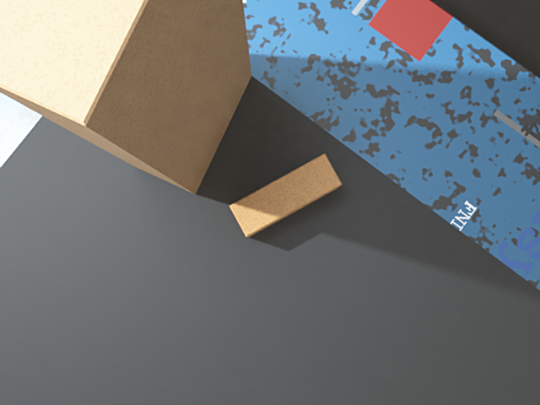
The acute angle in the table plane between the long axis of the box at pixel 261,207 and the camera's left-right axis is 29°.
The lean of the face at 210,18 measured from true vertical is 0°.
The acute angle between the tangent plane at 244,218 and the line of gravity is 90°.
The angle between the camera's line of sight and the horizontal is 85°.
